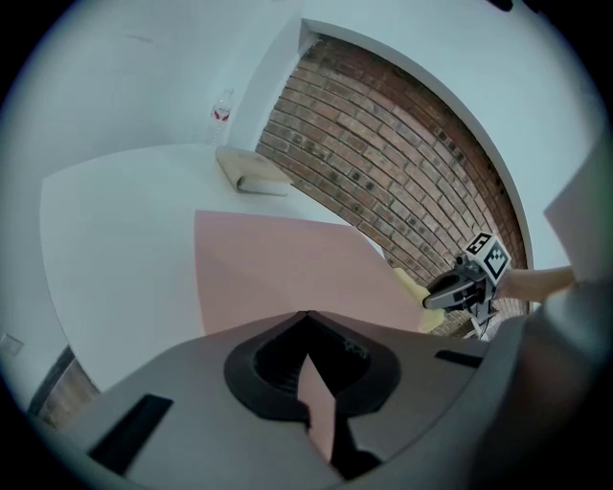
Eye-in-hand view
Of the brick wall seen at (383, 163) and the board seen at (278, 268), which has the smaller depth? The board, it seems.
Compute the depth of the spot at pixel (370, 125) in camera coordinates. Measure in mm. Approximately 497 mm.
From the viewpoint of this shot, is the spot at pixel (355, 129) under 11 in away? No.
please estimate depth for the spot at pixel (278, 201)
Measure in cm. I'd say 37.1 cm.
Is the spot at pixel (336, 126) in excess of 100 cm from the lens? No.
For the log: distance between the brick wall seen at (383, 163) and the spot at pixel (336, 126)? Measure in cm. Roughly 26.5 cm in a straight line.
